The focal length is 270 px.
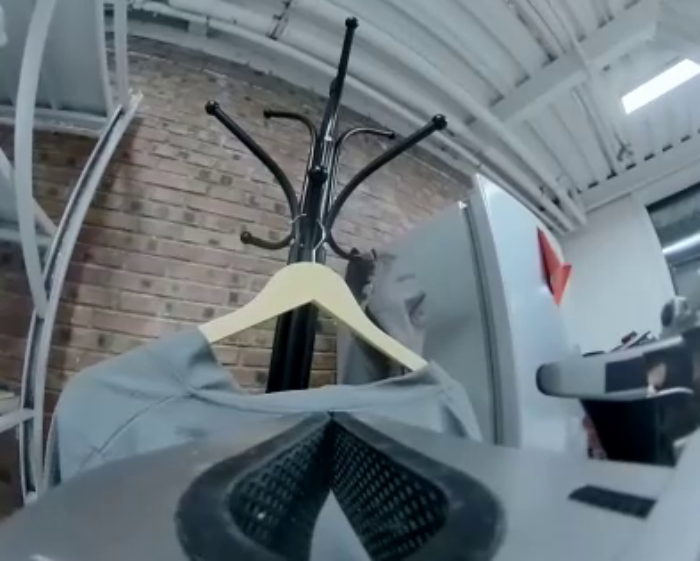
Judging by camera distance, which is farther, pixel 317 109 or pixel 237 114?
pixel 317 109

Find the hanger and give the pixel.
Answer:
(309, 296)

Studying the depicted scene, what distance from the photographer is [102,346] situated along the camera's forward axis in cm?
52.5

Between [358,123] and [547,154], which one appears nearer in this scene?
[358,123]

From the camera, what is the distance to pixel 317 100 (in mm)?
1231

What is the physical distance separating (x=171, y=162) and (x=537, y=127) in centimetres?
249.7

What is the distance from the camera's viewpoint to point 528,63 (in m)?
1.296

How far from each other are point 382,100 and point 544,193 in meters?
1.822

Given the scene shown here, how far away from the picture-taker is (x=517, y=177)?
188.4cm

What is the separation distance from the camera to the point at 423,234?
62.1 cm

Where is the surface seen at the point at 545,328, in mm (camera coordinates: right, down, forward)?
(396, 96, 481)

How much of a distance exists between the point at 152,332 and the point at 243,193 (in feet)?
1.795

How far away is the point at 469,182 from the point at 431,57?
910mm

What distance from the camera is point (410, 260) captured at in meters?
0.641

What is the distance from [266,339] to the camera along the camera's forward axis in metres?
0.788

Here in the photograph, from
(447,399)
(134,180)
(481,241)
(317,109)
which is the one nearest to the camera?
(447,399)

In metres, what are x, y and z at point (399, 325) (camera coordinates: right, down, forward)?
(0.069, 0.061, 0.367)

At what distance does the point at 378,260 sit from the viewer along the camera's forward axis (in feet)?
1.400
